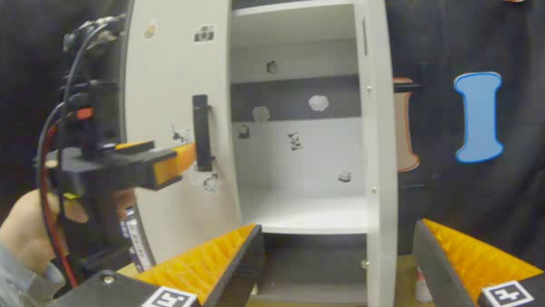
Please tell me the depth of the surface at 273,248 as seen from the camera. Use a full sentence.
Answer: The surface at 273,248 appears at a camera distance of 85 cm.
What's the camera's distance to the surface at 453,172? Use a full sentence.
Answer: Relative to the camera, the surface at 453,172 sits at a depth of 73 cm.
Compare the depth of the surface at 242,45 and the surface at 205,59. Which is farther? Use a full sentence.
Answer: Of the pair the surface at 242,45 and the surface at 205,59, the one farther out is the surface at 242,45.
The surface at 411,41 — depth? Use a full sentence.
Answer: From the lens, the surface at 411,41 is about 67 cm away.
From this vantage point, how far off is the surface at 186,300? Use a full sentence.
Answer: In this image, the depth of the surface at 186,300 is roughly 8 cm.
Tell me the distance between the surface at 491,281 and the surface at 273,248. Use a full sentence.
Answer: The surface at 273,248 lies at a distance from the surface at 491,281 of about 82 cm.
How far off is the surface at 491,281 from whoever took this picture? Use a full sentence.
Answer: Seen from the camera, the surface at 491,281 lies at a depth of 8 cm.
